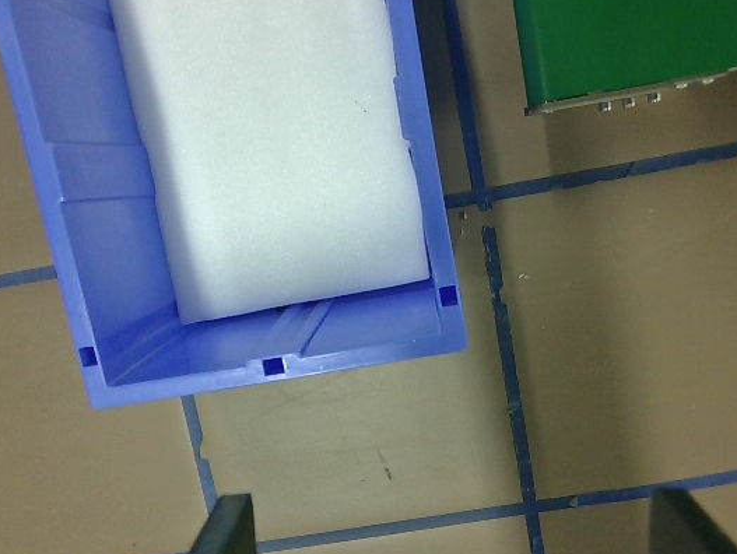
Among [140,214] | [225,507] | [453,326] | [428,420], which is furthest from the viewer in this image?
[428,420]

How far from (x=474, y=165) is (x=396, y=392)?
174mm

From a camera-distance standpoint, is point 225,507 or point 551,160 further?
point 551,160

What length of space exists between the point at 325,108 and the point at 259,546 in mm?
336

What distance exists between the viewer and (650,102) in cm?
42.6

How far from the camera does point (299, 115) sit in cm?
42.4

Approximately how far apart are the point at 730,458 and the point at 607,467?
0.089 metres

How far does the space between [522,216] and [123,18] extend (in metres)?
0.293

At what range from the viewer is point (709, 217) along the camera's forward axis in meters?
0.436

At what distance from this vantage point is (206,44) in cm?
42.2

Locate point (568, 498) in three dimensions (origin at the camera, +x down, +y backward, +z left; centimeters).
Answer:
(16.6, -48.0, -15.0)

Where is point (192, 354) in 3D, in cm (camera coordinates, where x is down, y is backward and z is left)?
(4.6, -38.9, 10.4)

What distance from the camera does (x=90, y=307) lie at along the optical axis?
35.1cm

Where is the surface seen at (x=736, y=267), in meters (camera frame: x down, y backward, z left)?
(-0.006, -0.440, -0.257)

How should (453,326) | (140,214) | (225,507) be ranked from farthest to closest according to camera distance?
(140,214), (453,326), (225,507)

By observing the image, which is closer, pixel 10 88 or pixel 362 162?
pixel 10 88

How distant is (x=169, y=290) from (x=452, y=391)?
0.211 meters

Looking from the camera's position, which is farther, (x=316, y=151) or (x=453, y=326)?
(x=316, y=151)

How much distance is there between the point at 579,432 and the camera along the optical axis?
1.545 feet

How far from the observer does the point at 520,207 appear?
446 mm

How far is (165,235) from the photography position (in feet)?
1.452

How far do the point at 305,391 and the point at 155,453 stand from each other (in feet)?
0.419

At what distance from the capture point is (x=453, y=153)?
17.49 inches
